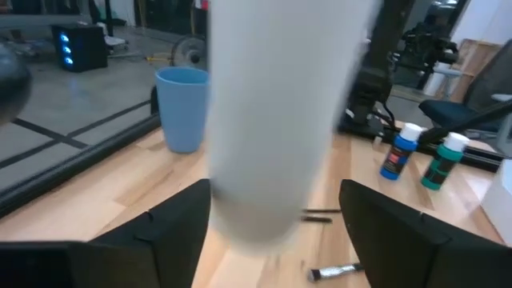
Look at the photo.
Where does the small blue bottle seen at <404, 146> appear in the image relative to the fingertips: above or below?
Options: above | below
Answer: above
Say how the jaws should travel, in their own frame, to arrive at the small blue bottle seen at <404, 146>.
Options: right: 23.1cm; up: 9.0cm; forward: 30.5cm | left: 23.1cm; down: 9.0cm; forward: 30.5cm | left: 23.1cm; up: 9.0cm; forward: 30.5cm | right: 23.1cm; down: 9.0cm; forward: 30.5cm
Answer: right: 23.1cm; down: 9.0cm; forward: 30.5cm
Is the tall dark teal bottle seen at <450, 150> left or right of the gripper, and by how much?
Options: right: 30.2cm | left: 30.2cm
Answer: right: 30.2cm
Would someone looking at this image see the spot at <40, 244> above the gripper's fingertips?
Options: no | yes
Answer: no
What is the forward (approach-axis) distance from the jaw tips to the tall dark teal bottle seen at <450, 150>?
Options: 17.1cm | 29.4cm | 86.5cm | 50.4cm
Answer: 29.4cm
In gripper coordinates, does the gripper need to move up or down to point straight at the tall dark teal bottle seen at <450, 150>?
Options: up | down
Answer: down
